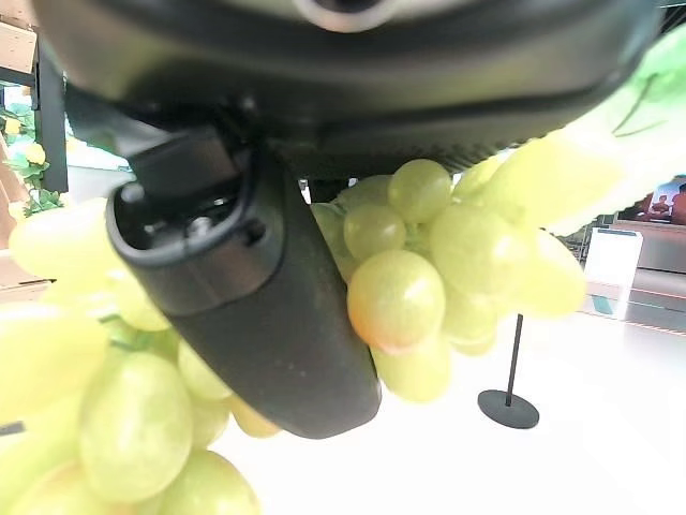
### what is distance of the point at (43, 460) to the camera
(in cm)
7.6

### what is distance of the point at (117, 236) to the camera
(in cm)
5.3

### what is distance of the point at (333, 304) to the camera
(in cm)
7.3

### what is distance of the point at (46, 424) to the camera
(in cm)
7.6

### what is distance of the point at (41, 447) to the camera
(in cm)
7.6

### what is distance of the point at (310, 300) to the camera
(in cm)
6.6

